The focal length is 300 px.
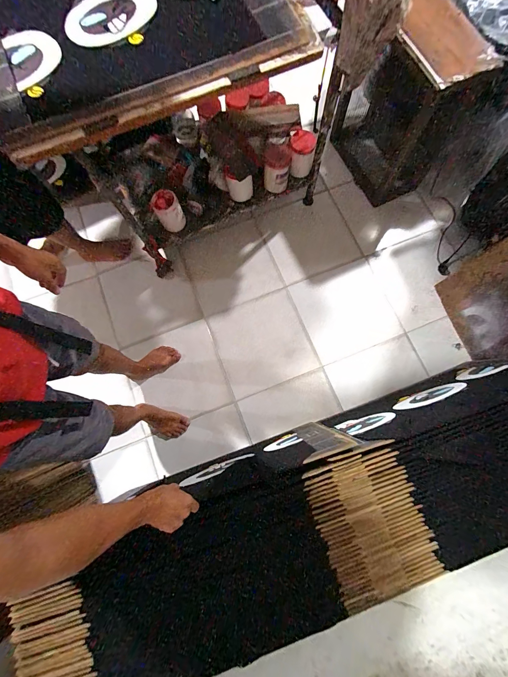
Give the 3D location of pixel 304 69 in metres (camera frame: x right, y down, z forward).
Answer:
(0.184, -0.975, 1.081)

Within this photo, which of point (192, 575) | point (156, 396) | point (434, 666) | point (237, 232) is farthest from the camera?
point (237, 232)

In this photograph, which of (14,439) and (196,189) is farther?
(196,189)

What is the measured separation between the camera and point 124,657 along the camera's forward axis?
23.30 inches

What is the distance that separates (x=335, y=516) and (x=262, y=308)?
3.083 ft

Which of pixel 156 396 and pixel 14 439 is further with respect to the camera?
pixel 156 396

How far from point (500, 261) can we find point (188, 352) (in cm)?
124.6

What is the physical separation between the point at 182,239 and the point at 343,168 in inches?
37.58

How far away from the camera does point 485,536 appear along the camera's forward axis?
62.1cm

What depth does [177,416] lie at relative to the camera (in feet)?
4.152

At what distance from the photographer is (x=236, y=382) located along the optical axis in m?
1.308

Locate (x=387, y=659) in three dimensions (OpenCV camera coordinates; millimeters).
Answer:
(216, 517, 481)

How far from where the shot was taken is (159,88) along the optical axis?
2.382ft

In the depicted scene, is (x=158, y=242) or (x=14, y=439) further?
(x=158, y=242)

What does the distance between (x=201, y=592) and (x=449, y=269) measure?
1.507 metres

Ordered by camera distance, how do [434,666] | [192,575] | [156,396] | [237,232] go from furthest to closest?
[237,232]
[156,396]
[192,575]
[434,666]

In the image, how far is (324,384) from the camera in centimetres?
126.2

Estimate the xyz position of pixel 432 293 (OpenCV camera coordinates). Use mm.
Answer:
(816, -206, 1362)

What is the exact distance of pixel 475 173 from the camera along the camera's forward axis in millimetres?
1402

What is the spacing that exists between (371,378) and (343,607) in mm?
838

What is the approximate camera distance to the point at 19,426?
488 millimetres

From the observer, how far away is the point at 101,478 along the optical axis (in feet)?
3.875

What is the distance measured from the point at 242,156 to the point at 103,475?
142.4 cm
